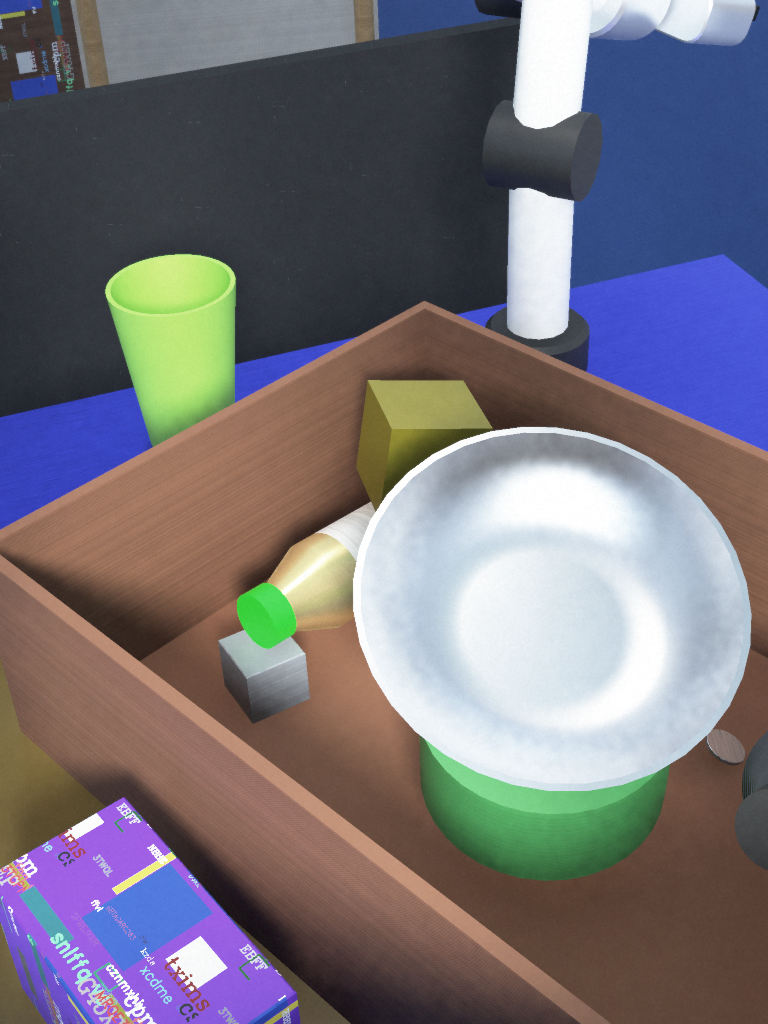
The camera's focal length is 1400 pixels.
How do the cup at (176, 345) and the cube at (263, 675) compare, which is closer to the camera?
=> The cube
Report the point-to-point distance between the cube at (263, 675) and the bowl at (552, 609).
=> Around 6.2 inches
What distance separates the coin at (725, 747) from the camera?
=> Around 26.4 inches
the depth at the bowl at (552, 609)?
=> Around 24.0 inches
